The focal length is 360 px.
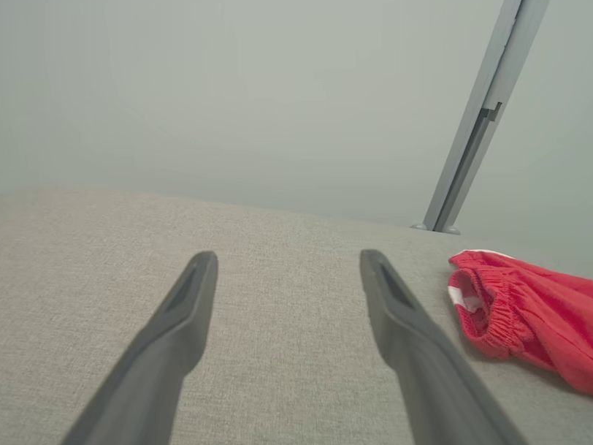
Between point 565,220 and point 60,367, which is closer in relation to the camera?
point 60,367

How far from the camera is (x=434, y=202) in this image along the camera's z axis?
747 mm

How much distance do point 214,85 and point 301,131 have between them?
17.5 centimetres

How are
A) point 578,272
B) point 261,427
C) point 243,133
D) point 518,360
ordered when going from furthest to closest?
point 243,133
point 578,272
point 518,360
point 261,427

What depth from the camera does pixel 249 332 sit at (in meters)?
0.25

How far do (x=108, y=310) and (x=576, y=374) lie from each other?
0.32 meters

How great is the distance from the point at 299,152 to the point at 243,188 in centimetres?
13.3

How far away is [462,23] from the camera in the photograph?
611 mm

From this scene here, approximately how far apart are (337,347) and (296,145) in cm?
49.9

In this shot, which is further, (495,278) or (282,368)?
(495,278)

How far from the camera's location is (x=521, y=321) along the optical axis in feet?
0.81

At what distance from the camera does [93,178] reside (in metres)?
0.70

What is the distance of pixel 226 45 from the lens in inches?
24.19

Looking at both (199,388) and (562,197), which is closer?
(199,388)

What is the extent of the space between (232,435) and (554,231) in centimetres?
84.5

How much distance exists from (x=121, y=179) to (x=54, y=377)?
22.57 inches

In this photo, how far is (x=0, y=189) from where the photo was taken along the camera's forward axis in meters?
0.72

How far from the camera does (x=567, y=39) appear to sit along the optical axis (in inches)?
24.44

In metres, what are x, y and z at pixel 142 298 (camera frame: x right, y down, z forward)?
(-0.116, 0.057, 0.266)

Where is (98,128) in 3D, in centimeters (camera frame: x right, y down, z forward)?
(-36.8, -17.4, 66.5)

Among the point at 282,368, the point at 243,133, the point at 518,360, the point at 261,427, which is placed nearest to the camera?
the point at 261,427

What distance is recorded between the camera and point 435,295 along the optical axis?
31.5 centimetres

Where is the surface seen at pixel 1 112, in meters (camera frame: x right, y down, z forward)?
(-0.543, -0.203, 0.647)
